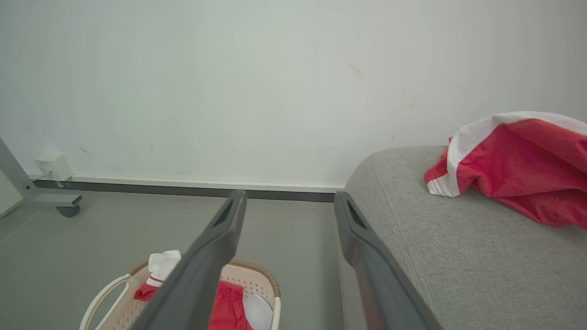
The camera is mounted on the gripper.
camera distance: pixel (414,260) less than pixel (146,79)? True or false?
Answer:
True.
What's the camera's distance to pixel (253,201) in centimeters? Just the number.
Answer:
80.5
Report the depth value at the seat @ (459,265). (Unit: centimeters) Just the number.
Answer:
20.9
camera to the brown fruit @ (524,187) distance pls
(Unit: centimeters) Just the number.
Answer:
Brown fruit not visible.
